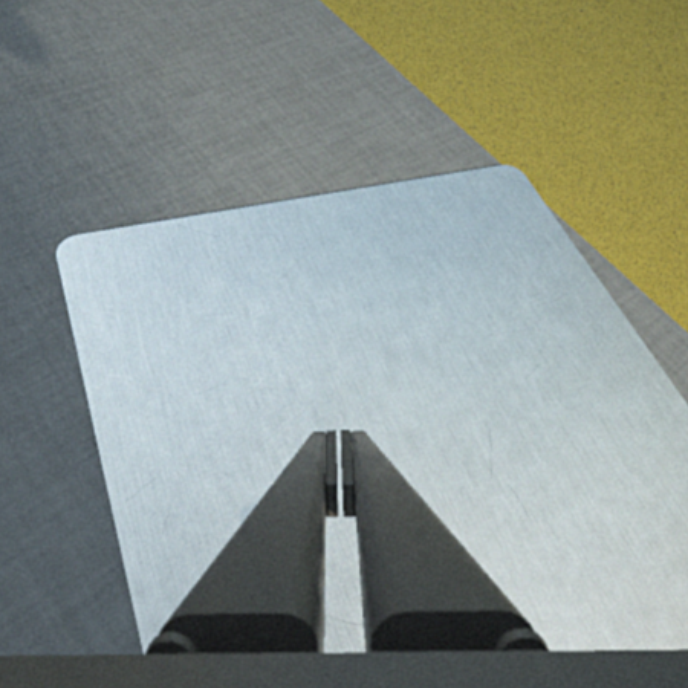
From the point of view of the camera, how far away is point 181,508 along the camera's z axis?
1.052ft

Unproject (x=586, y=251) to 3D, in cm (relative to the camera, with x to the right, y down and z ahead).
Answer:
(19.4, -7.4, 49.1)

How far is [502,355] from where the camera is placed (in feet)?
1.37

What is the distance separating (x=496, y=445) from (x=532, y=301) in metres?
0.12

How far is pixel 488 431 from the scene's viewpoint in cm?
38.5

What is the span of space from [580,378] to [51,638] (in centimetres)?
35.4

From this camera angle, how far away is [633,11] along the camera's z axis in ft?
7.25

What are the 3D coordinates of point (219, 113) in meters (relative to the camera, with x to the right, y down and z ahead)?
(-0.102, -0.189, 0.486)

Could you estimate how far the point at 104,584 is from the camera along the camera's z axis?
0.30m

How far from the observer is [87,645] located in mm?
281

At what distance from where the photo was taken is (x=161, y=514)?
317 millimetres

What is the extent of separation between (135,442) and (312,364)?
118 millimetres

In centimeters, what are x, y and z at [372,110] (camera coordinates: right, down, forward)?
(2.5, -20.5, 52.7)

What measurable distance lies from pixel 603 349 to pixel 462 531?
18.2 cm

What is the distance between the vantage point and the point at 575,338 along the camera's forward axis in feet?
1.44

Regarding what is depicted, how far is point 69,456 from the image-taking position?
323mm
